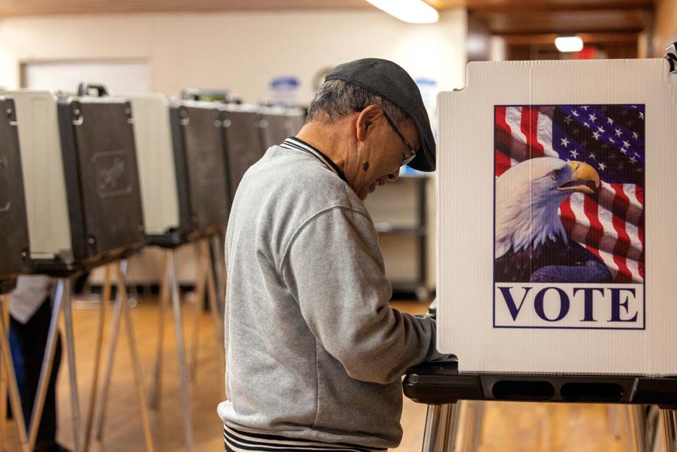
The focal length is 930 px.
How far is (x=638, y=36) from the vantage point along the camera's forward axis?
9.87 meters

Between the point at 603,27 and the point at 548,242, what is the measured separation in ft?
27.2

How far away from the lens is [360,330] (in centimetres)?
128

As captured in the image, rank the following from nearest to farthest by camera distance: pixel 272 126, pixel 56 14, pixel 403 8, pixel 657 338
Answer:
1. pixel 657 338
2. pixel 272 126
3. pixel 403 8
4. pixel 56 14

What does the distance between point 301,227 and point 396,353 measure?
0.74 feet

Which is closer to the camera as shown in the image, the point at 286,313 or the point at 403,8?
the point at 286,313

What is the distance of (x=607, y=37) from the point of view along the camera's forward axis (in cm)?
1001

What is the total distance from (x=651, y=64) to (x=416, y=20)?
6.29 metres

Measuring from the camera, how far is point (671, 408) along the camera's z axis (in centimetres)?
131

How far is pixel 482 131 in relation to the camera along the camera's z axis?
1.31 meters

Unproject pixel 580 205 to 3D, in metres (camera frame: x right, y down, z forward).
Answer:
(0.34, -0.03, 1.30)

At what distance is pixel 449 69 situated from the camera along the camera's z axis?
7.56 metres

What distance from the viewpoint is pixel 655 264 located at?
4.25 ft

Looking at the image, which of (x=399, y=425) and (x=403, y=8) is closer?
(x=399, y=425)

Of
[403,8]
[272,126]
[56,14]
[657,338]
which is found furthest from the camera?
[56,14]

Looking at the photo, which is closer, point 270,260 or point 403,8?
point 270,260

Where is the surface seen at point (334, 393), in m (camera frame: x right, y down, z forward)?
(-0.01, 0.25, 1.40)

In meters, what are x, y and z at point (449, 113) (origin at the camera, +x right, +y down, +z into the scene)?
(0.16, -0.16, 1.31)

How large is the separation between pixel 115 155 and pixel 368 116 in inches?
74.6

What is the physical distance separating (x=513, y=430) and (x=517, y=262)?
10.2 ft

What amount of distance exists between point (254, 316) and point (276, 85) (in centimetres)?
667

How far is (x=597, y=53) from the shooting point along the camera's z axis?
12941 millimetres

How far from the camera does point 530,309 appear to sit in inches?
51.6
